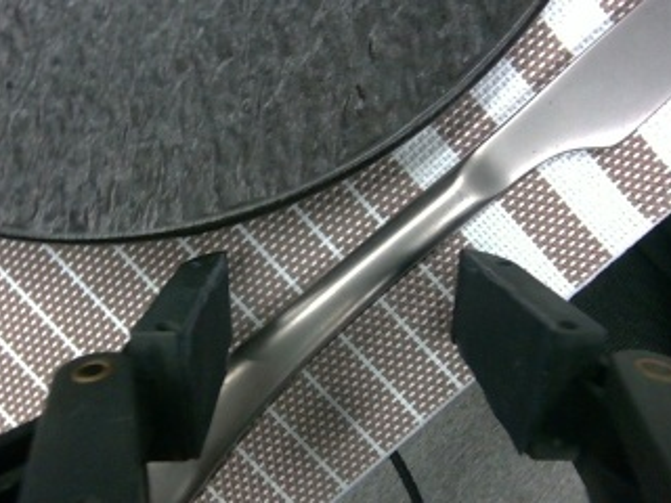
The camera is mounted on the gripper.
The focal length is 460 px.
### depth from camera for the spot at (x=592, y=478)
About 2.7 in

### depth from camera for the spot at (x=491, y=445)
About 30.3 in

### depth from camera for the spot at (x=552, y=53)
About 4.2 in

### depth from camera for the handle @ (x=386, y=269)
About 4.2 in

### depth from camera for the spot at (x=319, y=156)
About 3.4 in

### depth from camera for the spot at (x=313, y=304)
About 4.2 in

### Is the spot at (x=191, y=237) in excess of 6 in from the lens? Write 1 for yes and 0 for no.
0

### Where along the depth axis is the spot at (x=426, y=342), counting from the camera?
About 4.4 in

